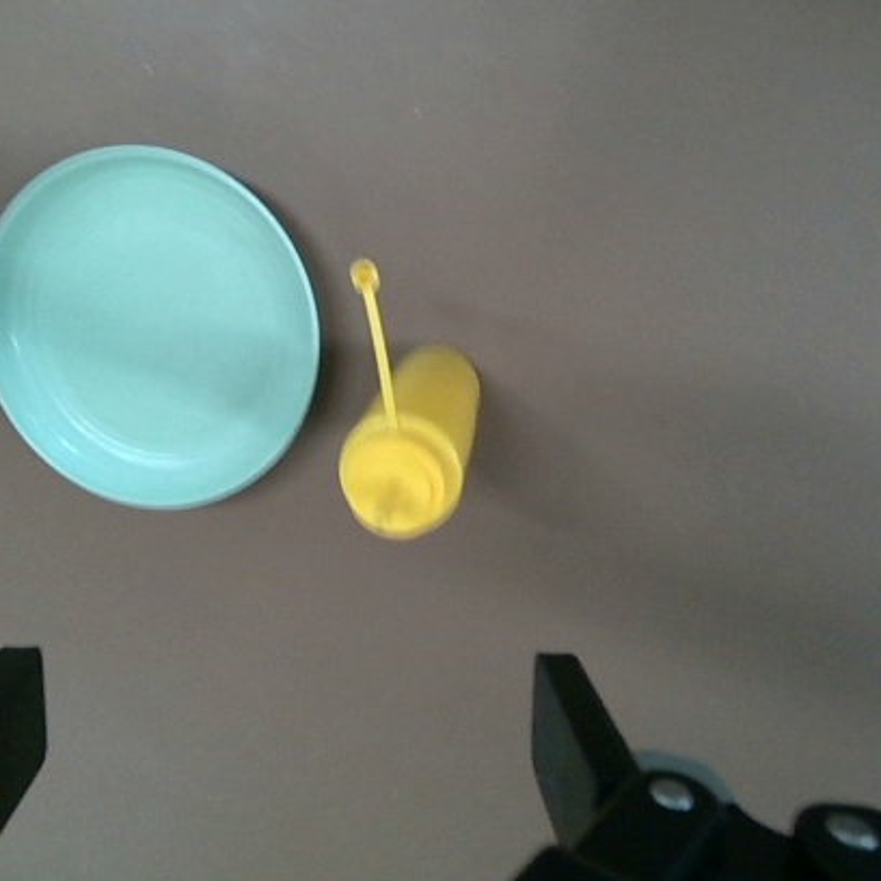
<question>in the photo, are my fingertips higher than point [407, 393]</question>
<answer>No.</answer>
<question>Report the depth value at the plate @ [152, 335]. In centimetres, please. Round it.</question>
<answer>The camera sees the plate @ [152, 335] at a depth of 47 cm.</answer>
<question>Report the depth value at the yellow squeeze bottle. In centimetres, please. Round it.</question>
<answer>The camera sees the yellow squeeze bottle at a depth of 31 cm.</answer>
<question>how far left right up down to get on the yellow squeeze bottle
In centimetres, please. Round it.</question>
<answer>Lining up the fingers on the yellow squeeze bottle means moving them 3 cm to the right and 1 cm up.</answer>
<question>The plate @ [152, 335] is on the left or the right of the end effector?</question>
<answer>The plate @ [152, 335] is positioned to the gripper's left.</answer>
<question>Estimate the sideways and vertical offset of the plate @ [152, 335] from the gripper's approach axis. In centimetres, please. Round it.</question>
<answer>The sideways and vertical offset from the gripper's axis to the plate @ [152, 335] is 10 cm to the left and 4 cm up.</answer>
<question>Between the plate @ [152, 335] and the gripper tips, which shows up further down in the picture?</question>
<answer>In the picture, the gripper tips appear further down.</answer>
